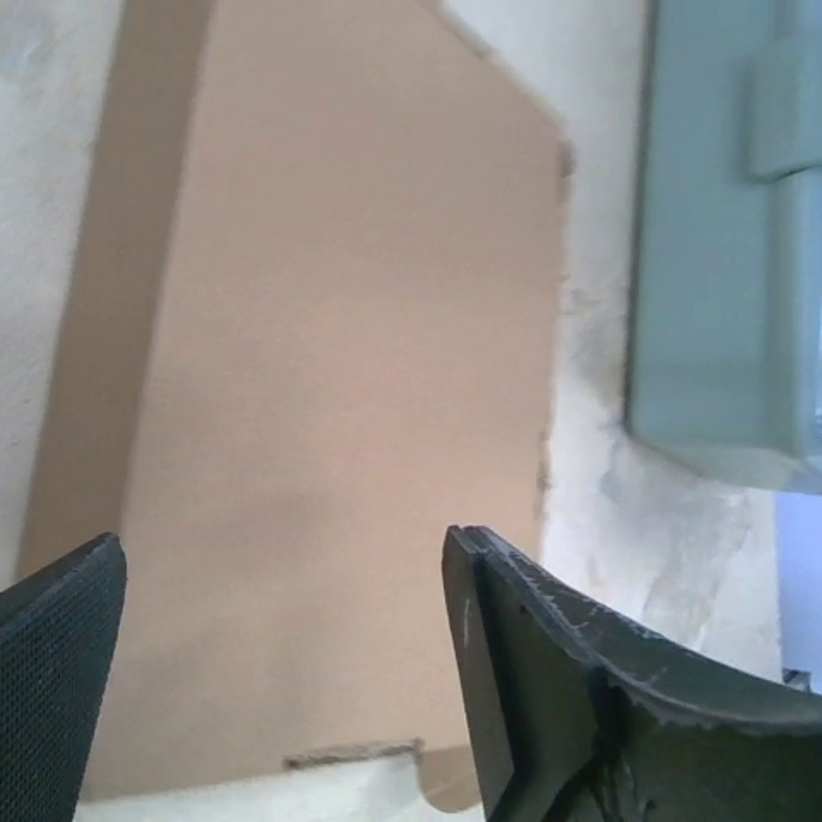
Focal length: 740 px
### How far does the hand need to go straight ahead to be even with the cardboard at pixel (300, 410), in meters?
Along the tool axis, the cardboard at pixel (300, 410) sits beyond the tool tip by 0.061 m.

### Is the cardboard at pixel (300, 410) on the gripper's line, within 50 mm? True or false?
True.

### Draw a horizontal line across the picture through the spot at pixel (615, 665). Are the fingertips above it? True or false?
True.

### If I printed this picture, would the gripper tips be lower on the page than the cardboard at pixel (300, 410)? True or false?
True.

